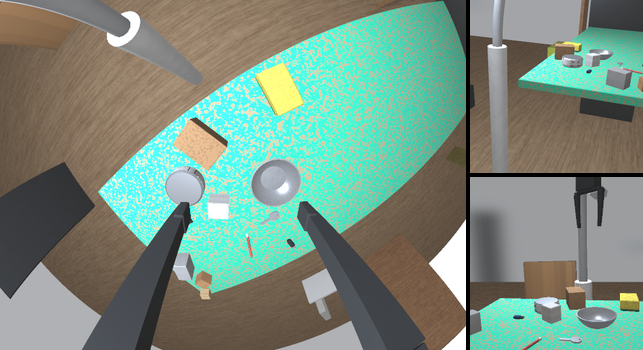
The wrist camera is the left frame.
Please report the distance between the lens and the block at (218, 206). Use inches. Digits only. 14.9
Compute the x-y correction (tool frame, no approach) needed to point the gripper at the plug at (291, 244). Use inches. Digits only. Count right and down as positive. [6.1, 10.7]
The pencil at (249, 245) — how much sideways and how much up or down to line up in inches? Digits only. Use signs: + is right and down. [1.5, 10.8]
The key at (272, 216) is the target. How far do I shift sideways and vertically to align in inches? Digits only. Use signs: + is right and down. [3.6, 7.3]
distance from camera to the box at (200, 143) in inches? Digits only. 12.5
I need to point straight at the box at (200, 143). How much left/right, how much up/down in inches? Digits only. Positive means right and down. [-2.5, -0.2]
